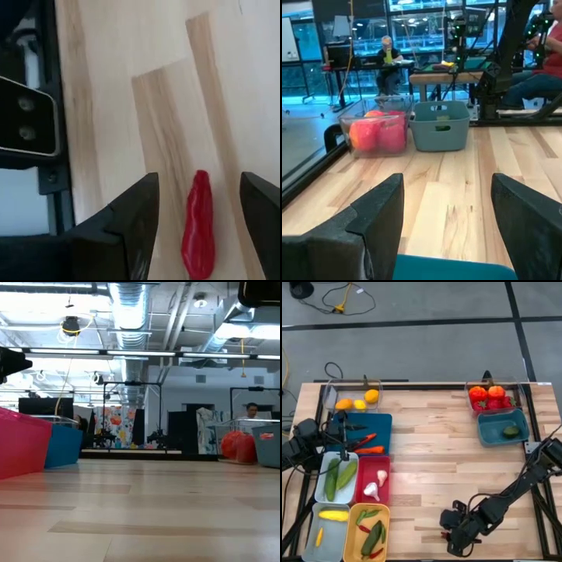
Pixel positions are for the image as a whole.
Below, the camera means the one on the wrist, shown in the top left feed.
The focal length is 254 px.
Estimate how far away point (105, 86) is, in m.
0.171
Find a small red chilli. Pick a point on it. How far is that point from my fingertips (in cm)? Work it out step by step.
Where the fingertips would meet: pixel (200, 184), depth ≈ 10.9 cm
Small red chilli: pixel (195, 225), depth ≈ 12.6 cm
Forward = object depth − fingertip depth = 12.6 − 10.9 = 1.7 cm
Right of the fingertips ≈ -0.1 cm
Down from the fingertips ≈ 2.3 cm
Total distance = √(forward² + right² + down²) = √(1.7² + (-0.1)² + 2.3²) = 2.9 cm
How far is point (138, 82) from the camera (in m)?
0.163
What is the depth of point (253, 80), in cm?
13.9
